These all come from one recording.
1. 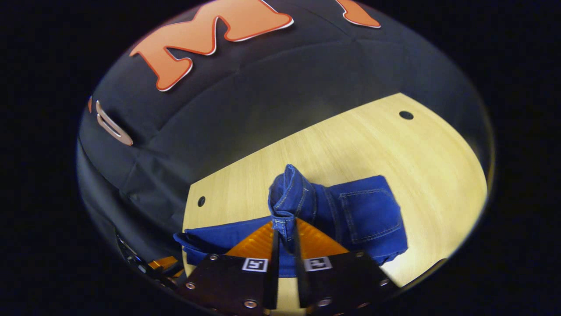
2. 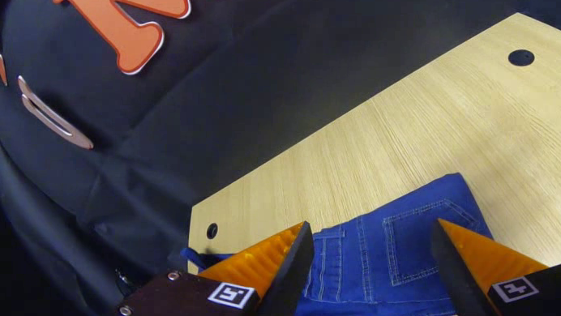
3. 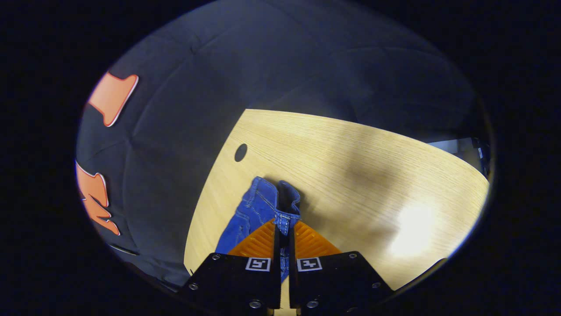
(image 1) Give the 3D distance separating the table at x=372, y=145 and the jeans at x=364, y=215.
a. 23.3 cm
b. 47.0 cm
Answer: a.
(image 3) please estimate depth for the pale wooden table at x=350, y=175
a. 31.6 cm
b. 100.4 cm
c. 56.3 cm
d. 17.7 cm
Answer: d.
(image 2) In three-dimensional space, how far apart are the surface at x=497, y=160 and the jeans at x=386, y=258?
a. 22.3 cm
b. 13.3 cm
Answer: a.
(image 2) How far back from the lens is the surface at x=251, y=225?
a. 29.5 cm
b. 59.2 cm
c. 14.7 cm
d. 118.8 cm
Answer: b.
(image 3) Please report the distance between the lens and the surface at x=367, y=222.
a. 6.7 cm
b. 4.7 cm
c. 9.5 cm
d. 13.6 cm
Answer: d.
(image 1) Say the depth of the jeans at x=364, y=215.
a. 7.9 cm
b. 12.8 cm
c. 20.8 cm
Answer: c.
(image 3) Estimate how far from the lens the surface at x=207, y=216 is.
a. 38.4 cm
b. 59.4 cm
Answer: a.
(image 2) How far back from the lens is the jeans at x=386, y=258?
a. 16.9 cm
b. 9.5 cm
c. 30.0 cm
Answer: c.
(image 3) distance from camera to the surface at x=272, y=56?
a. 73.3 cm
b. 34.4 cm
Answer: b.
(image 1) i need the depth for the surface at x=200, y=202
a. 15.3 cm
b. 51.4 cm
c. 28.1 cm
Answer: b.
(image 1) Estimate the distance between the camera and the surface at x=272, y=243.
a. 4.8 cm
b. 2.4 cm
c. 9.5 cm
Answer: c.
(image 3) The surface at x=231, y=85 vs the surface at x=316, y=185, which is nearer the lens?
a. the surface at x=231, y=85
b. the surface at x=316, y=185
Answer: b.
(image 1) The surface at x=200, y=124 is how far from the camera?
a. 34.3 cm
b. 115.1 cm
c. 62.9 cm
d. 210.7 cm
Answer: a.
